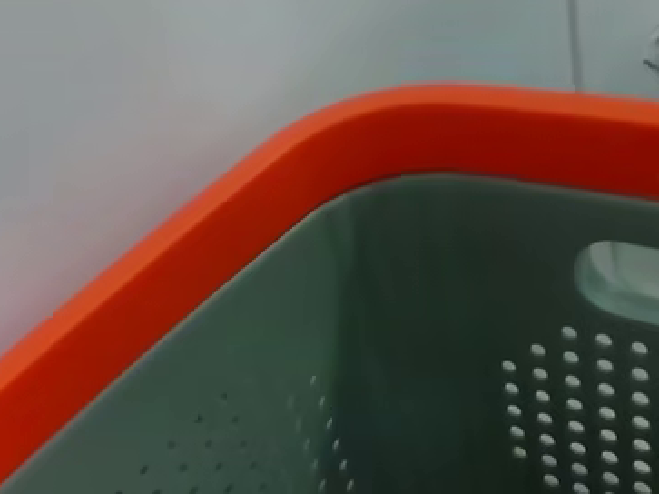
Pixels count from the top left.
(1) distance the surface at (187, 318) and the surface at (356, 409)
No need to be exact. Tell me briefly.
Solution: Straight line: 9 centimeters.
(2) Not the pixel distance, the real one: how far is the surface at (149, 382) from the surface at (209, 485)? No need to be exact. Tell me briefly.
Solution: Looks like 5 centimeters.
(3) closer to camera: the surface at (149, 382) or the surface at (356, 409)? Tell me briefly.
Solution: The closer one is the surface at (149, 382).
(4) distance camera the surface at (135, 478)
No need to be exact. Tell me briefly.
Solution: About 29 centimeters.
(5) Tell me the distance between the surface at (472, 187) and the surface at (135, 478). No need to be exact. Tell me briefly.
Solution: Straight line: 12 centimeters.
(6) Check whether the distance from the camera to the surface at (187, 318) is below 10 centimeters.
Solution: No.
